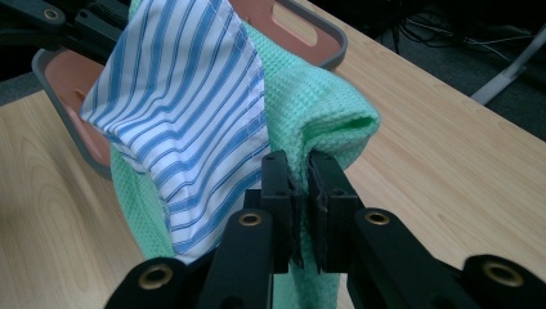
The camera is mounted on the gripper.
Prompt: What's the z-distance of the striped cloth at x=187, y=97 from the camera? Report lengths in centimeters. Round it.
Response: 13 cm

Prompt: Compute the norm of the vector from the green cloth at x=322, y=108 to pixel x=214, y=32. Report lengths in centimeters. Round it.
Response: 5 cm

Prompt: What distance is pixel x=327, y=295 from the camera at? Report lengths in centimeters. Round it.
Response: 9 cm

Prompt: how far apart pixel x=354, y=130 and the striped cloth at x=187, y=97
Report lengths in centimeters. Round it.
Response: 8 cm

